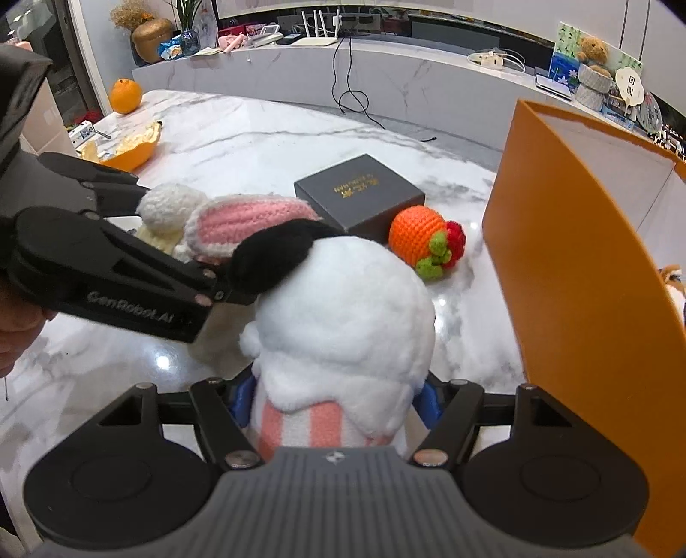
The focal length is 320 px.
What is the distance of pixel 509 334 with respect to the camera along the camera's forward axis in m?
0.17

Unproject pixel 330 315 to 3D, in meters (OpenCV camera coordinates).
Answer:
(-0.002, 0.008, 0.093)

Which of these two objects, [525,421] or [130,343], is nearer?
[525,421]

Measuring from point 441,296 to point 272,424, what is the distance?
13.6cm

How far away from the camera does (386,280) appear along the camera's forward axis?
0.10 metres

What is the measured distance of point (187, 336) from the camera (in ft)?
0.39

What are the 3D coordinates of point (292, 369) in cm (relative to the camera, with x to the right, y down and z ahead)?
(-1.4, 2.4, 9.4)

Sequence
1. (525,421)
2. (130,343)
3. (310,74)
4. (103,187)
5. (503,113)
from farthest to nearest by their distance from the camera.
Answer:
(310,74)
(503,113)
(130,343)
(103,187)
(525,421)

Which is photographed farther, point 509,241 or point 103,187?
point 509,241

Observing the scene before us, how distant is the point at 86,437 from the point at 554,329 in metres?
0.18

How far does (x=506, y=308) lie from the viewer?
18.2 centimetres

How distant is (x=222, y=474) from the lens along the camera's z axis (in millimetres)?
52

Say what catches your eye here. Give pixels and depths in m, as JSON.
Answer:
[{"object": "white plush toy", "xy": [343, 317], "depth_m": 0.092}, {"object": "tall open orange box", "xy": [573, 240], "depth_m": 0.110}, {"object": "counter", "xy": [266, 142], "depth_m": 0.320}, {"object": "black ear", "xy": [270, 257], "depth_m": 0.095}]

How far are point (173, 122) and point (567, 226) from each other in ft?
1.66

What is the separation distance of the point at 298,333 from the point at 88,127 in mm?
720

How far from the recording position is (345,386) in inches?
3.63

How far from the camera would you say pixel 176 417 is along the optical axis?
0.08 metres

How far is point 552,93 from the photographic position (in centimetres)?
77.7
